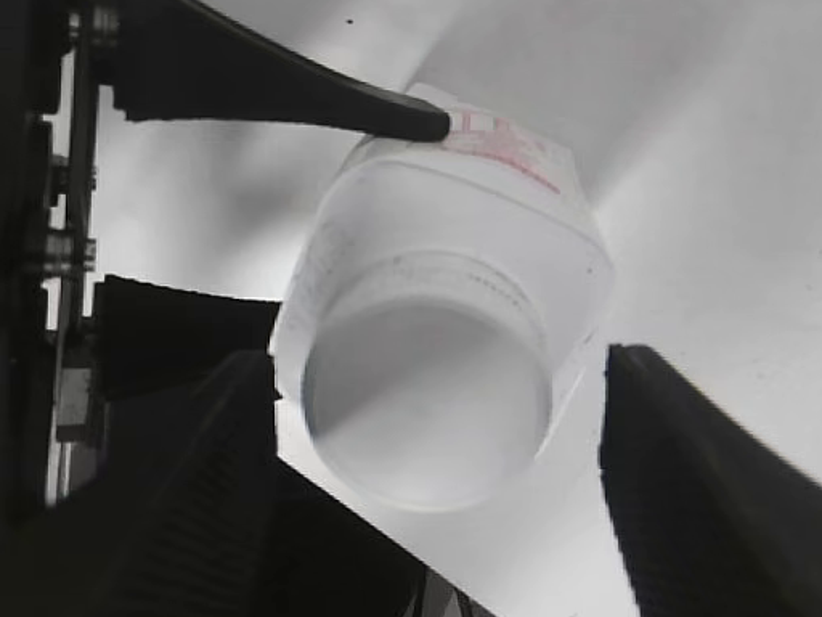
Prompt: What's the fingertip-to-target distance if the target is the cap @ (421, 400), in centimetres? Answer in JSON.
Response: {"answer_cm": 0.6}

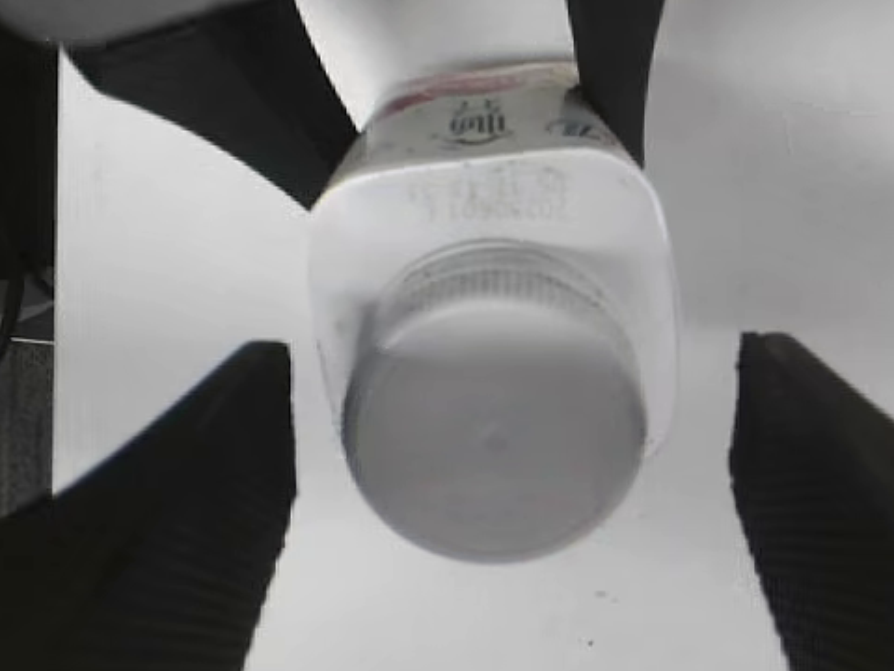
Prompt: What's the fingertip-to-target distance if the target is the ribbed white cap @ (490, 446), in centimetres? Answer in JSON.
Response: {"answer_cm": 0.9}

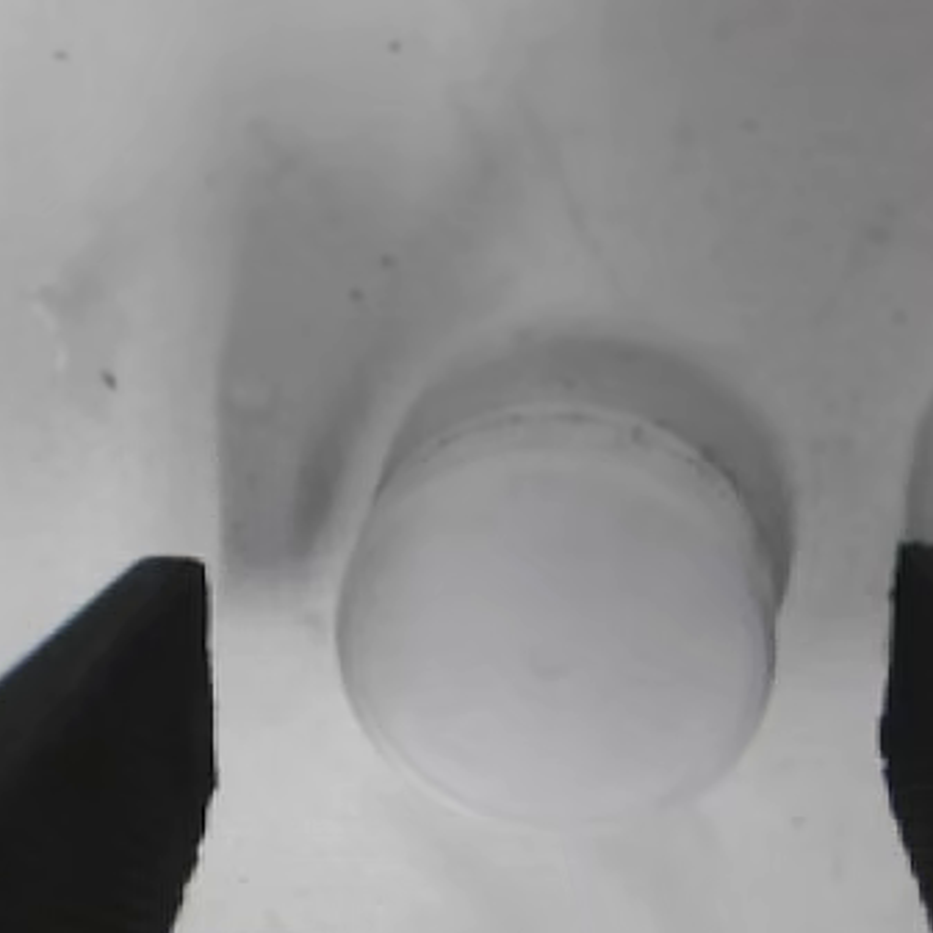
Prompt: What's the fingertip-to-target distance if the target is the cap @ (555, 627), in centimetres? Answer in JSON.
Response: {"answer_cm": 0.7}

